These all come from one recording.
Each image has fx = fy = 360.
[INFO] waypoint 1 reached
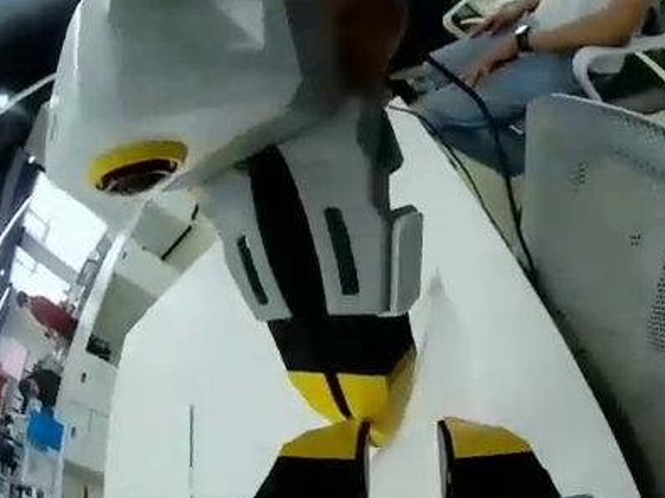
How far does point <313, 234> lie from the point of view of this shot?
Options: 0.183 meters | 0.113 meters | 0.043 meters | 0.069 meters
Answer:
0.113 meters
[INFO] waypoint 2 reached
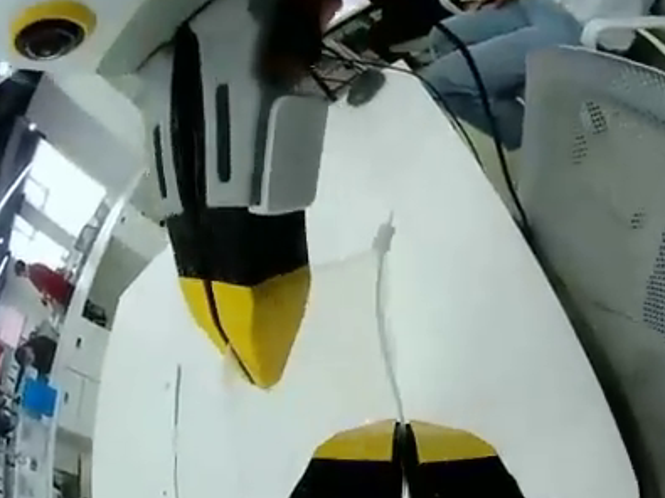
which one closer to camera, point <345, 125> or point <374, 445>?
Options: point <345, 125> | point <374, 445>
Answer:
point <374, 445>
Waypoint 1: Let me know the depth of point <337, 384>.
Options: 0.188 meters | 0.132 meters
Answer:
0.132 meters
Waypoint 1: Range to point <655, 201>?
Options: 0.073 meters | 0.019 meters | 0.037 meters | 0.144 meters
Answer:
0.144 meters
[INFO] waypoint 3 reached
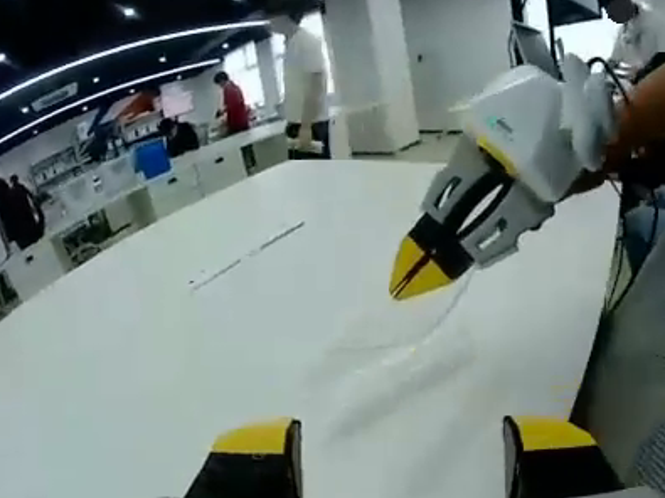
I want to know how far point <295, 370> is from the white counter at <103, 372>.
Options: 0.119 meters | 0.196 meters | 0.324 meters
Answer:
0.324 meters
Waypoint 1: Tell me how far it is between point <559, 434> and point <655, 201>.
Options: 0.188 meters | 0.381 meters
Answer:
0.188 meters
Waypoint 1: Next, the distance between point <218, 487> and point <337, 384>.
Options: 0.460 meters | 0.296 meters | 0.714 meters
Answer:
0.460 meters
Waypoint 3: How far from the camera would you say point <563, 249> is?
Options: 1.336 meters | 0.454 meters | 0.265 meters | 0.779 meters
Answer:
0.454 meters
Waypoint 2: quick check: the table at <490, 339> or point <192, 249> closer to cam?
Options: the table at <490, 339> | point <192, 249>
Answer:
point <192, 249>
